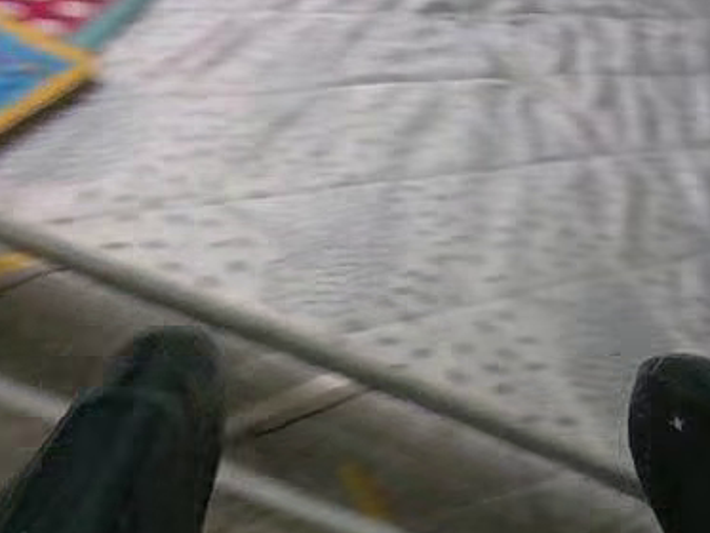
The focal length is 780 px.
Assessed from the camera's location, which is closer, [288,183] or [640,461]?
[640,461]

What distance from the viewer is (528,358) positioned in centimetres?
36.3

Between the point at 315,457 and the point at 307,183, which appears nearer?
the point at 315,457

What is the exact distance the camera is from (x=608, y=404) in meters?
0.355

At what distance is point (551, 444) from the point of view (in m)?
0.330

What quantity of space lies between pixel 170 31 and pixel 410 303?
0.812 ft

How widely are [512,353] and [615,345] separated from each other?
0.203ft

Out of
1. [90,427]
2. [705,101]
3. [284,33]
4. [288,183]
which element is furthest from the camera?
[705,101]

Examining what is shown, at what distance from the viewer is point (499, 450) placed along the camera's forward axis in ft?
1.069

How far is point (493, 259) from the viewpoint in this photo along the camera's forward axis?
0.411 metres

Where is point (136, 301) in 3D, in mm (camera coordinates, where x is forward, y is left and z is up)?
(335, 94, -16)

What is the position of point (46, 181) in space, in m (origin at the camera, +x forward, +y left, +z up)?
(0.369, 0.144, 0.039)

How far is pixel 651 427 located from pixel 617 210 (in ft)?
1.338

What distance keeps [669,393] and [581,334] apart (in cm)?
30.6

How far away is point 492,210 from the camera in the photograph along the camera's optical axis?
444 millimetres

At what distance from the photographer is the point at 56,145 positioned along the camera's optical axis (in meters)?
0.389

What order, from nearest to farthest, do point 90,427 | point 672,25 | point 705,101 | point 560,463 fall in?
point 90,427 → point 560,463 → point 705,101 → point 672,25

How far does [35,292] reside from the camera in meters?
0.336

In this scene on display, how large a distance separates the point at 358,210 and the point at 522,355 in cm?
11.7

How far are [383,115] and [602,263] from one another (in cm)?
16.3

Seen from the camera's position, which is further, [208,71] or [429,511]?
[208,71]

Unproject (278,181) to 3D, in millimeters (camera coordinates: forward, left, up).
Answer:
(414, 40, 44)

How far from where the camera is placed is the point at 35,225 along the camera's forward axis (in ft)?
1.138
